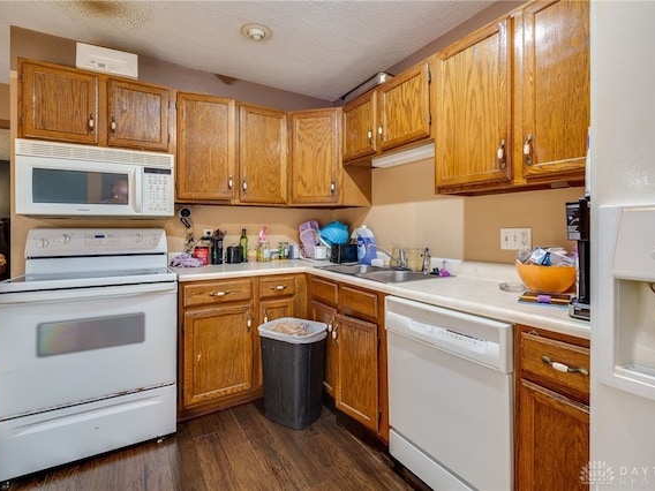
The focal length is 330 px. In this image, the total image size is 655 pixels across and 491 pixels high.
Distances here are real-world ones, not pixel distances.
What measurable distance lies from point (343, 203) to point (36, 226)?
80.6 inches

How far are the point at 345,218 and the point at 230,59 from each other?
5.09 ft

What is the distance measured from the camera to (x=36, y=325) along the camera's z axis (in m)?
1.67

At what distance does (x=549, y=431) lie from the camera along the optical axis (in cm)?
104

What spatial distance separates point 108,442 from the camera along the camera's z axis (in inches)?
70.3

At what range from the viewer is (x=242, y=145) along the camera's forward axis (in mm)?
2562

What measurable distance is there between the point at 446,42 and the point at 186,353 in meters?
2.53

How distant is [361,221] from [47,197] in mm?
2106

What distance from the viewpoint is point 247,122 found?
2.57 meters

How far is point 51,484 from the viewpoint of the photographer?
1599mm

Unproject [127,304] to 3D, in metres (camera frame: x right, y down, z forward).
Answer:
(-1.08, 0.32, 1.85)

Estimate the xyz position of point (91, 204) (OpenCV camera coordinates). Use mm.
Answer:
(-1401, -244, 2042)

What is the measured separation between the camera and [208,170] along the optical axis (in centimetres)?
245

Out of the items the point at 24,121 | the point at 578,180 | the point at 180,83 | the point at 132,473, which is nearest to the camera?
the point at 578,180

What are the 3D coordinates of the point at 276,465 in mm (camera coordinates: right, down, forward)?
(-255, 1104, 1690)

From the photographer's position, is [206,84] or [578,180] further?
[206,84]

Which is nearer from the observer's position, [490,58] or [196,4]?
[490,58]

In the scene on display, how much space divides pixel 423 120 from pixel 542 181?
0.73m

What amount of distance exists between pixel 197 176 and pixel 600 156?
2290 millimetres

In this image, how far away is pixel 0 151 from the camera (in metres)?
5.39

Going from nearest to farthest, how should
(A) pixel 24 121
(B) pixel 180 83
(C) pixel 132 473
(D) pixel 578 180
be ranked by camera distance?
(D) pixel 578 180 < (C) pixel 132 473 < (A) pixel 24 121 < (B) pixel 180 83

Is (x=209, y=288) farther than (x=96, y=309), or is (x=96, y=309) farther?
(x=209, y=288)

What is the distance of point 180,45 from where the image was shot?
7.53 feet
